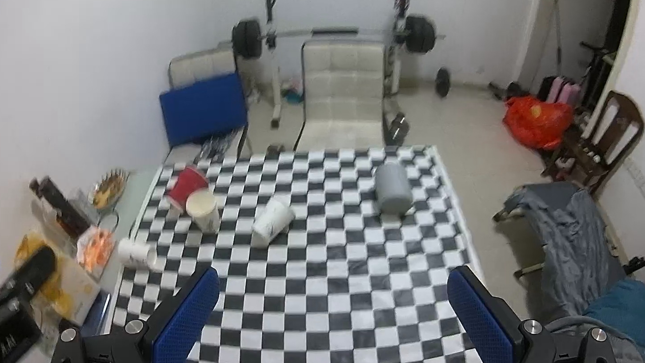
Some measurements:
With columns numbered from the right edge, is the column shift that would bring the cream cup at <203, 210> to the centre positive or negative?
negative
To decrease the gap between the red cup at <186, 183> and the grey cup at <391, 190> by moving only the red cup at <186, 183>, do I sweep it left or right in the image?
right
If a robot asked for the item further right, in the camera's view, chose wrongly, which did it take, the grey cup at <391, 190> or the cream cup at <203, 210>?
the cream cup
